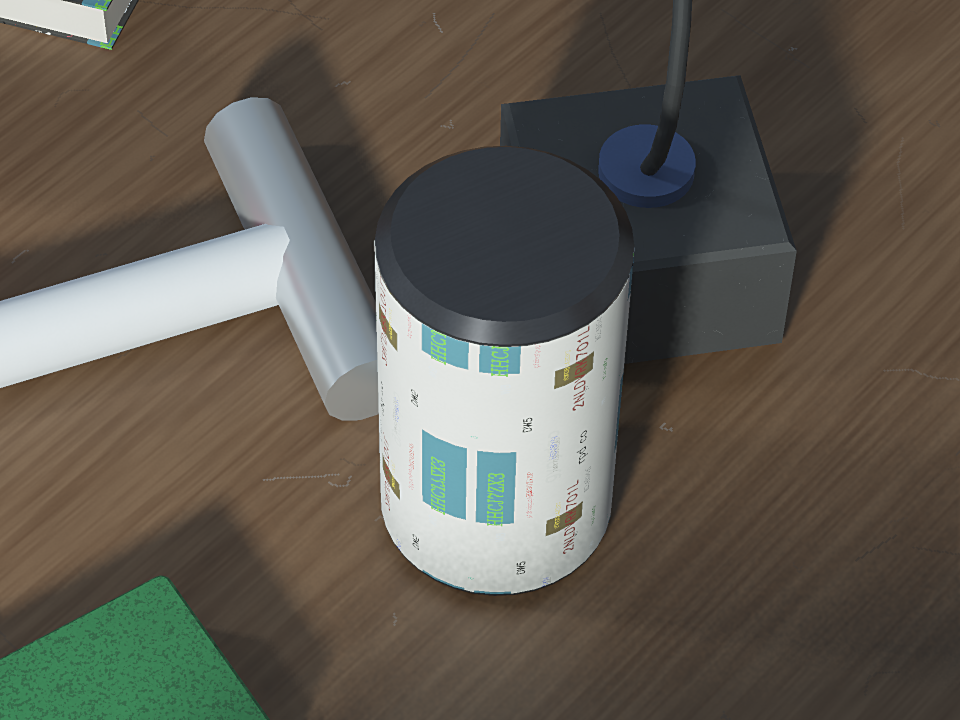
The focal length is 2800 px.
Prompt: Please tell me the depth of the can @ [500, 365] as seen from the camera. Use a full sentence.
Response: The image puts the can @ [500, 365] at a depth of 27.5 inches.

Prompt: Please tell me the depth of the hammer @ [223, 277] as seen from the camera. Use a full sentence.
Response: The image puts the hammer @ [223, 277] at a depth of 32.5 inches.

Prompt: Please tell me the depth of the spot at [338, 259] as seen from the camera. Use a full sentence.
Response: The image puts the spot at [338, 259] at a depth of 32.6 inches.

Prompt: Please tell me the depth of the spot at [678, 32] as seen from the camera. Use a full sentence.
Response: The image puts the spot at [678, 32] at a depth of 29.6 inches.

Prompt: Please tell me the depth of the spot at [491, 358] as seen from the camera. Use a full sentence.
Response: The image puts the spot at [491, 358] at a depth of 27.4 inches.

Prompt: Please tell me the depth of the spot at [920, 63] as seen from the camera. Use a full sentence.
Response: The image puts the spot at [920, 63] at a depth of 36.0 inches.

